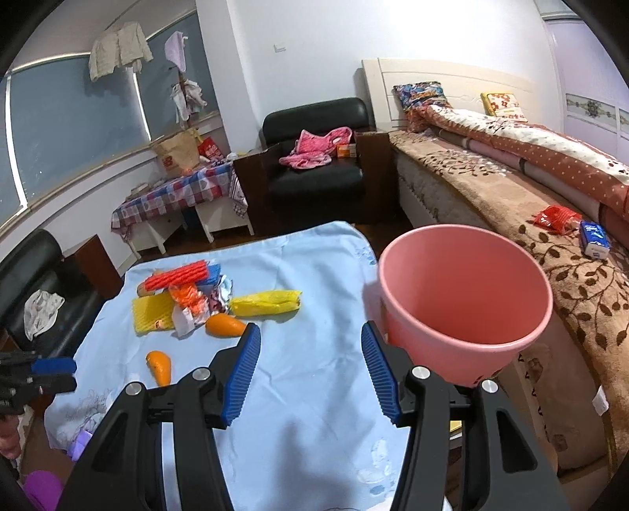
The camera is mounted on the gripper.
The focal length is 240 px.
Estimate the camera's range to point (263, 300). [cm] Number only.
29.0
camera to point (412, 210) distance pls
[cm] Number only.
108.4
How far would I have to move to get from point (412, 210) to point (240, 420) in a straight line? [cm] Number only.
113.4
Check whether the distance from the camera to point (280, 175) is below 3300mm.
yes
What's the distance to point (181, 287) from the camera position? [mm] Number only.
288
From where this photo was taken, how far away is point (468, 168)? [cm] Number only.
59.8
